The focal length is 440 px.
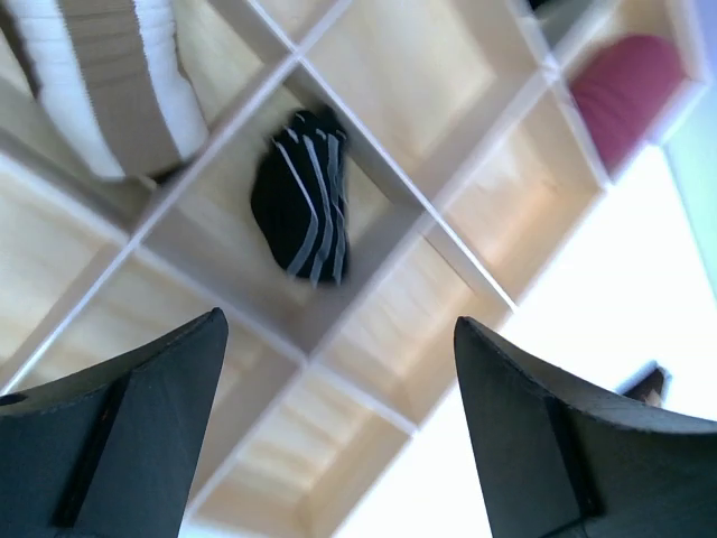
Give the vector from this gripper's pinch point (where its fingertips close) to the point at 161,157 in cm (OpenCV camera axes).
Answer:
(-7.5, -6.5, 3.2)

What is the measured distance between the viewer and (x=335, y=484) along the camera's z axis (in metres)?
0.319

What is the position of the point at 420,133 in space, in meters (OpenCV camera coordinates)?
(0.040, -0.087, 0.276)

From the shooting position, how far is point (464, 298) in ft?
1.114

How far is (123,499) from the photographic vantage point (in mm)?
85

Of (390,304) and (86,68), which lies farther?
(390,304)

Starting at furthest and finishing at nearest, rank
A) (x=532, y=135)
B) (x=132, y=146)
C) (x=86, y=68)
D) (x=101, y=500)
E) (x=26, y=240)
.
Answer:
1. (x=532, y=135)
2. (x=26, y=240)
3. (x=132, y=146)
4. (x=86, y=68)
5. (x=101, y=500)

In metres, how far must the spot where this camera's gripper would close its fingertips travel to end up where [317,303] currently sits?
0.119

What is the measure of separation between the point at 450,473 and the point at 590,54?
0.367m

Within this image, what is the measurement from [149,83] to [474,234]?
0.235 m

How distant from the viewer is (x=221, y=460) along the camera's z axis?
242 mm

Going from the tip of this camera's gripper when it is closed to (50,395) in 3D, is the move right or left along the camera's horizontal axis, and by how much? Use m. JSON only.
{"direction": "left", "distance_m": 0.049}

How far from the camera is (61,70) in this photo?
15.3 cm

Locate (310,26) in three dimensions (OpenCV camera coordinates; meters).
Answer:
(-0.024, -0.129, 0.229)

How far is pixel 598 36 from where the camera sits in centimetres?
30.1

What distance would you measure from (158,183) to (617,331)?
1.515 ft

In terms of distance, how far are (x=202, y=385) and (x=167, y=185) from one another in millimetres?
107

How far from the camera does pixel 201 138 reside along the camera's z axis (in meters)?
0.189

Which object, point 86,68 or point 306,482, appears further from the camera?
point 306,482

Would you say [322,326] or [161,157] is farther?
[322,326]

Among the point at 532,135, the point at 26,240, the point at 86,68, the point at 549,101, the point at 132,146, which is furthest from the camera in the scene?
the point at 532,135

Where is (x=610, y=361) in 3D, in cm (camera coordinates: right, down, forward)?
(27.6, 9.8, 47.4)

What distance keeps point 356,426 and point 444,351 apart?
0.088 metres

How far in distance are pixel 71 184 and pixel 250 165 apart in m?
0.085

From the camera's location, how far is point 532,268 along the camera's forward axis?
12.47 inches

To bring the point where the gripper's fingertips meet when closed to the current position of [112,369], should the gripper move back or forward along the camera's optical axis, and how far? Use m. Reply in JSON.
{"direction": "back", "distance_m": 0.056}

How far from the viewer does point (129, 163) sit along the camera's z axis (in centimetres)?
17.8
